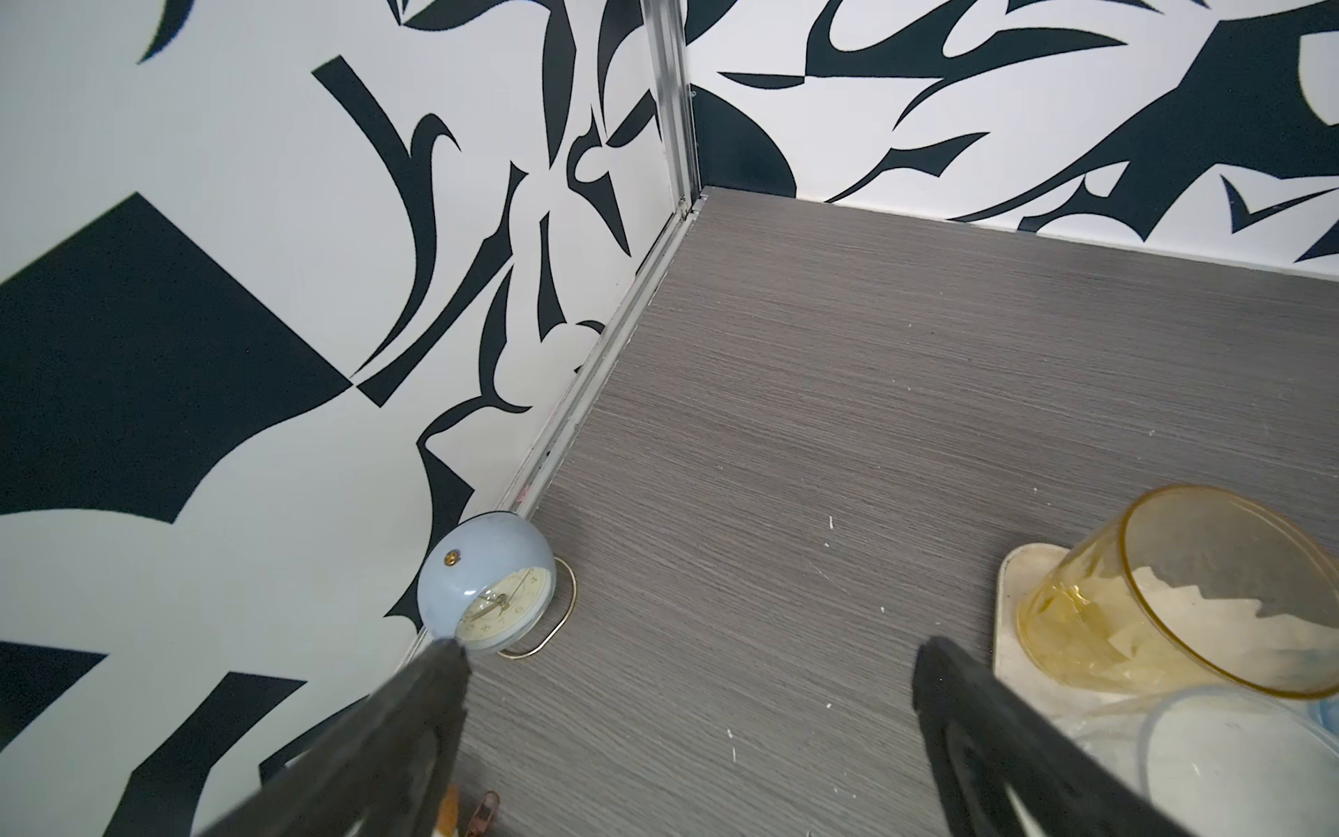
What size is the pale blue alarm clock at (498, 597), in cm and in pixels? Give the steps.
Physical span ≈ 8.5 cm
Endpoints: (445, 535), (527, 631)
Apparent span = √((527 − 445)² + (631 − 535)²) = 126 px
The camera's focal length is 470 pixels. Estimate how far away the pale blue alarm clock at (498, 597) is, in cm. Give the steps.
Distance = focal length × physical span ÷ apparent span = 470 × 8.5 ÷ 126 = 31.7 cm
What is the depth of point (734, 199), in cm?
61.0
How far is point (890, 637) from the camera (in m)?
0.325
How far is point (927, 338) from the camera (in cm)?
45.4
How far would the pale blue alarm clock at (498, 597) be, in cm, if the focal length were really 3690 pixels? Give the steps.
Distance = focal length × physical span ÷ apparent span = 3690 × 8.5 ÷ 126 = 248.9 cm
